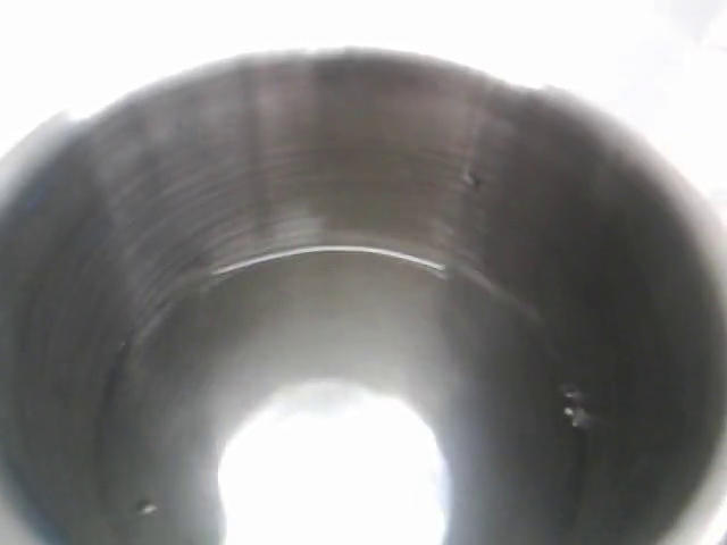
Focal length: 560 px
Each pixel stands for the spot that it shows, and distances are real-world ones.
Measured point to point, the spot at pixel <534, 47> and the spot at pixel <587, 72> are 3.6 centimetres apart.
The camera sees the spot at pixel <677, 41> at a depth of 34.8 centimetres.
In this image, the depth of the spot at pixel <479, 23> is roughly 34.6 centimetres.
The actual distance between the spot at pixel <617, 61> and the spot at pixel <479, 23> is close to 8.3 centimetres.
